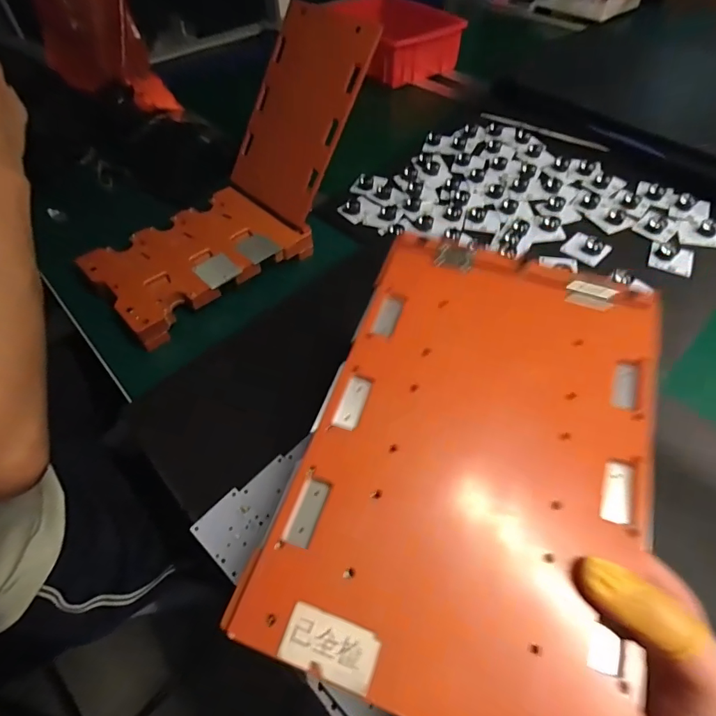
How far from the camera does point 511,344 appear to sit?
0.250m

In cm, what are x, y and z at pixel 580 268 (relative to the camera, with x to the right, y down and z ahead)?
(27.6, -11.1, 53.9)

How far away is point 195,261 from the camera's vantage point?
1.709 feet

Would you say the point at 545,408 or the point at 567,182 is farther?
the point at 567,182

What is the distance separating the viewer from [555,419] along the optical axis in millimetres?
226

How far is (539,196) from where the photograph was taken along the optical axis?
0.615 m

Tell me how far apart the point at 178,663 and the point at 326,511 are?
0.896 metres

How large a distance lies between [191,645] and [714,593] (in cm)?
89.6

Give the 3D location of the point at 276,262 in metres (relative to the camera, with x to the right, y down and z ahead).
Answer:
(-0.104, -0.122, 0.554)

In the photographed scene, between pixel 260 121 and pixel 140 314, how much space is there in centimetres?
30.1

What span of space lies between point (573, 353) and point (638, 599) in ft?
0.403

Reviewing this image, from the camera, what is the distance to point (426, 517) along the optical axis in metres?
0.208

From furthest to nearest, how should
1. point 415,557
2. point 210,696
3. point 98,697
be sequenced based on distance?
point 210,696 > point 98,697 > point 415,557

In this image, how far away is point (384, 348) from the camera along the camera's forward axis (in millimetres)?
248

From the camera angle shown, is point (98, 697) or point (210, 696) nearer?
point (98, 697)

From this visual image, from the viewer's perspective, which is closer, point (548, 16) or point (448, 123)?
point (448, 123)

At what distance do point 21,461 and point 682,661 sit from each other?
369 mm

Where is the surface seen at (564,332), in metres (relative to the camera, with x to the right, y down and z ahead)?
(0.120, -0.015, 0.252)

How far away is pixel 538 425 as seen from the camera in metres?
0.226

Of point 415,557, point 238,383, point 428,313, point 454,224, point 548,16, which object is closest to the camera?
point 415,557

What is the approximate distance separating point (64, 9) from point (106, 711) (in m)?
1.209

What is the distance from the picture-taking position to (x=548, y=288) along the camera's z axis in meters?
0.268

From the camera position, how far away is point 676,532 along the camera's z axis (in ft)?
1.193
